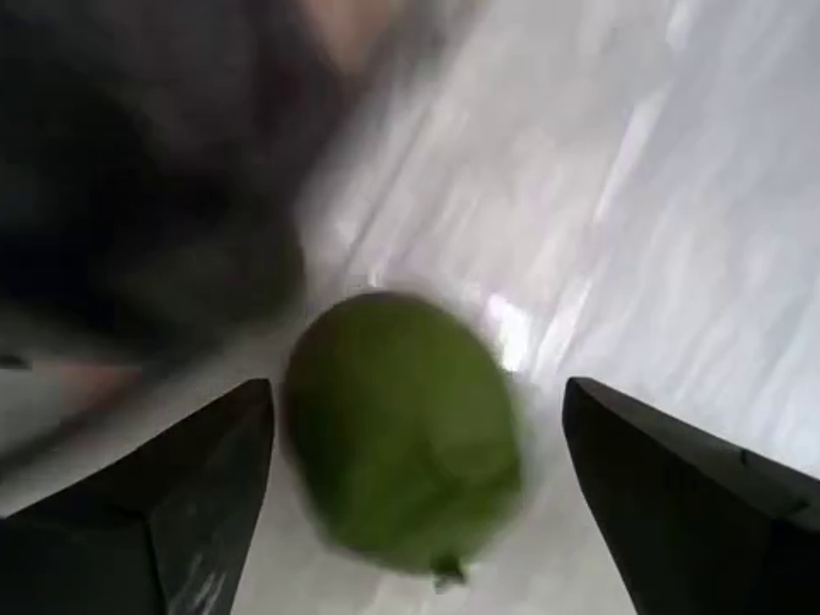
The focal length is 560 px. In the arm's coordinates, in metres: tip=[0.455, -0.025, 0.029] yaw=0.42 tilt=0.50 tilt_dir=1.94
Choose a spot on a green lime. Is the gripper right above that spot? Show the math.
Green lime: at (404, 429)
Going straight down, the gripper lands at: (418, 405)
Offset right in the image ≈ -0.004 m
Offset up in the image ≈ -0.004 m
Image right, in the arm's axes = (cos(yaw), sin(yaw)) = (cos(0.42), sin(0.42)) = (0.913, 0.408)
Image up, in the arm's axes = (-sin(yaw), cos(yaw)) = (-0.408, 0.913)
Move = offset right × image right + offset up × image up = -0.004 × (0.913, 0.408) + (-0.004) × (-0.408, 0.913) = (-0.002, -0.005) m
Target = tip + move = (0.455, -0.025) + (-0.002, -0.005) = (0.453, -0.030) m
Distance to move = √((-0.002)² + (-0.005)²) = 0.005 m
Lined up (within 0.02 m)? 0.005 < 0.02, so yes
